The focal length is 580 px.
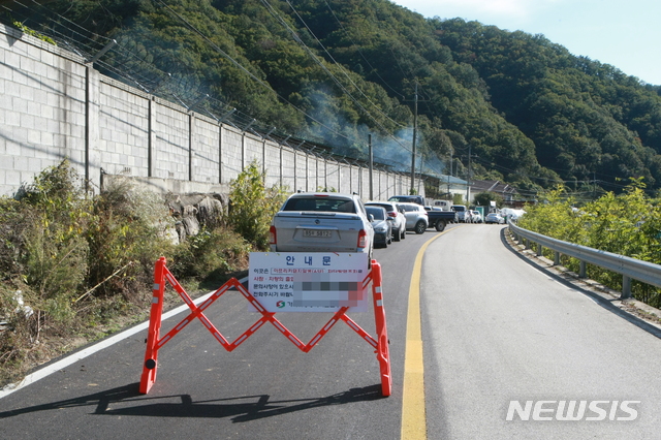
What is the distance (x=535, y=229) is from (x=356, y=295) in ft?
78.5

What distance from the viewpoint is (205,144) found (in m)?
19.2

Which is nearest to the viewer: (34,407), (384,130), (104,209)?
(34,407)

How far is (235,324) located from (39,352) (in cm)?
228

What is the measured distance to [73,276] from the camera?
6.95 meters

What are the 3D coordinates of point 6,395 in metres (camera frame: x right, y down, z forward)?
(-2.53, 1.37, 4.51)

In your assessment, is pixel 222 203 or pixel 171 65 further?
pixel 171 65

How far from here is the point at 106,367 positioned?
529 centimetres

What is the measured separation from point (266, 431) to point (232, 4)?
58.9m

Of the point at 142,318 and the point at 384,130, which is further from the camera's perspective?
the point at 384,130

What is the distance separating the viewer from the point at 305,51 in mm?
53750

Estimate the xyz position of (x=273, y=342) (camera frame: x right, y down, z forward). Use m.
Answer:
(-0.63, 1.34, 6.33)

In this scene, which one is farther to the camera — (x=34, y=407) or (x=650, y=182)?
(x=650, y=182)

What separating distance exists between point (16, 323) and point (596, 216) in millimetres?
13932

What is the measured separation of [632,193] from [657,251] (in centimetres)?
324

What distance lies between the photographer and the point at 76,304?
7141mm

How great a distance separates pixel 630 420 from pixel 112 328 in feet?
17.5

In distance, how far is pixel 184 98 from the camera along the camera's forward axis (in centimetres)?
1969

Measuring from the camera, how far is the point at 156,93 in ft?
54.2

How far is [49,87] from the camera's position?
10.4 meters

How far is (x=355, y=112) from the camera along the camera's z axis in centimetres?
6644

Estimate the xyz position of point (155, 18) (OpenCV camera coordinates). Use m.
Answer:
(-12.88, -14.86, 42.41)

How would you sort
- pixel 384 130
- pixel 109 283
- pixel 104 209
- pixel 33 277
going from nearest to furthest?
pixel 33 277 < pixel 109 283 < pixel 104 209 < pixel 384 130
